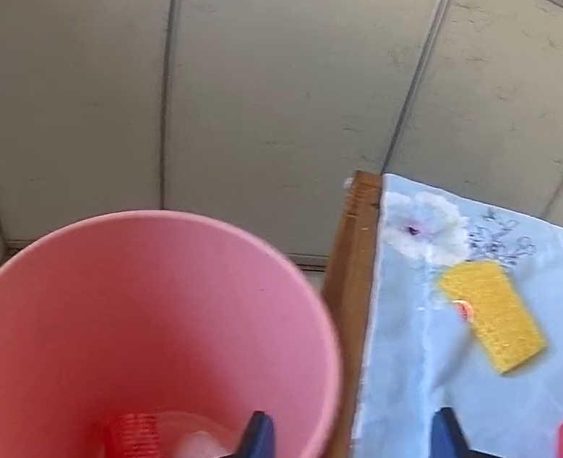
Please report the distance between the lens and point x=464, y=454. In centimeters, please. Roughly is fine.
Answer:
approx. 8 centimeters
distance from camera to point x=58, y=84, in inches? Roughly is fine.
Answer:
approx. 26 inches
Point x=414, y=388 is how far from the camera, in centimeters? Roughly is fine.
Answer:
approx. 23 centimeters
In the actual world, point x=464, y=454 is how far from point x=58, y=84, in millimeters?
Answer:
approx. 775 millimeters
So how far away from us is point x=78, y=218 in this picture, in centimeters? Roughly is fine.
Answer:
approx. 83 centimeters
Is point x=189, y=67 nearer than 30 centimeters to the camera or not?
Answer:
no
